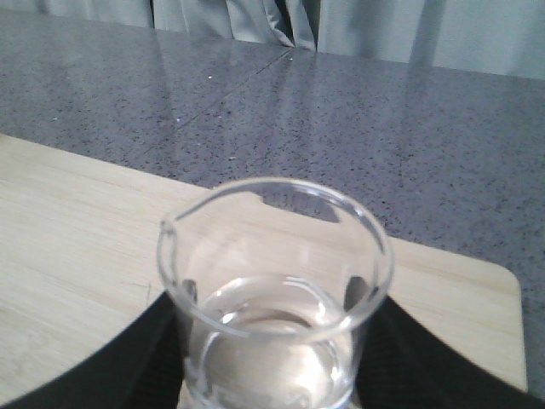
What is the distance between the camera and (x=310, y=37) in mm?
485

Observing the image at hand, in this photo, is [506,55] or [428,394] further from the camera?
[506,55]

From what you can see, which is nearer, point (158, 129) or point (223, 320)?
point (223, 320)

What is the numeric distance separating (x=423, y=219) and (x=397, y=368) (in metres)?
0.158

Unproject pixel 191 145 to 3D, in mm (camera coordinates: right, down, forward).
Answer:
(-59, -35, 291)

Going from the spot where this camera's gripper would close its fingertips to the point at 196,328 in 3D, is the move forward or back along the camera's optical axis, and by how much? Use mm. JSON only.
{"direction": "back", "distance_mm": 27}

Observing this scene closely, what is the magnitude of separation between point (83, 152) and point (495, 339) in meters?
0.255

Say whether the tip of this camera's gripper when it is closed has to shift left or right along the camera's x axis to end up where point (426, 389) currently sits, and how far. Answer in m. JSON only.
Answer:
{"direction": "right", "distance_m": 0.023}

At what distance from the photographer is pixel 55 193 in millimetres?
207

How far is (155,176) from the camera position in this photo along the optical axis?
0.724 feet

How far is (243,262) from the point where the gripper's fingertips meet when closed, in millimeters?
16

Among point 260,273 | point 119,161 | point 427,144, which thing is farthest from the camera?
point 427,144

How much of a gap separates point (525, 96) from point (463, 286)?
0.296m

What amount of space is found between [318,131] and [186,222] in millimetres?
231

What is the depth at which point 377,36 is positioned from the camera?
471mm

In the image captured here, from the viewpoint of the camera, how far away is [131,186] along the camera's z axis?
0.701ft

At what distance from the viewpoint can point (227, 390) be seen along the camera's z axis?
88mm

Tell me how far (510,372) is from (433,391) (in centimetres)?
8.4

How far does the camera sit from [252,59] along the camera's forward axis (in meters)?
0.460

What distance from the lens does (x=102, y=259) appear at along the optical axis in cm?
17.0

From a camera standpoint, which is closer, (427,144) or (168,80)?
(427,144)

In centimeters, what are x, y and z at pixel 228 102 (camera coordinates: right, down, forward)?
(-4.0, -7.9, 35.6)

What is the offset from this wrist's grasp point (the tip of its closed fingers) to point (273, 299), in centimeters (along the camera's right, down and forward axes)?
(-0.1, 0.2, 1.8)

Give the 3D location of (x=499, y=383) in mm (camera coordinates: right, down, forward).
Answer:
(36, 31, 68)

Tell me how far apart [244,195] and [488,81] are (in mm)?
391

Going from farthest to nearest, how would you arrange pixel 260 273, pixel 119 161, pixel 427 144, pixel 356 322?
pixel 427 144
pixel 119 161
pixel 260 273
pixel 356 322

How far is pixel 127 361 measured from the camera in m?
0.074
